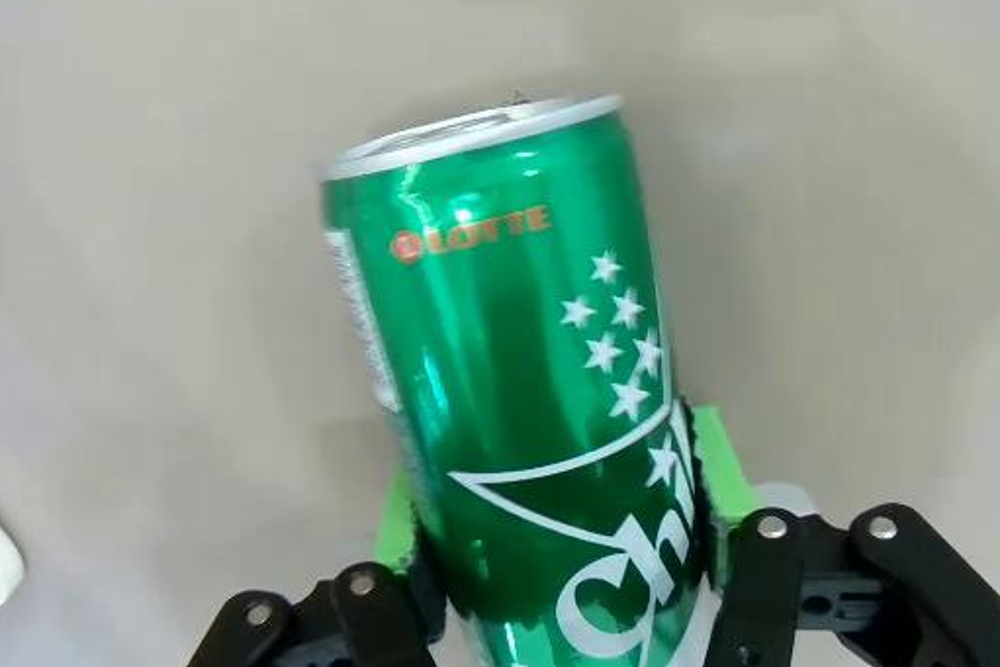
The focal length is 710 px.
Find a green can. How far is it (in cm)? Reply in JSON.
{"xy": [490, 233], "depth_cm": 9.5}
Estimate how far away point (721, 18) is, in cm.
12.9
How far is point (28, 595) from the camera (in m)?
0.200
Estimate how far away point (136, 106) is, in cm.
14.4
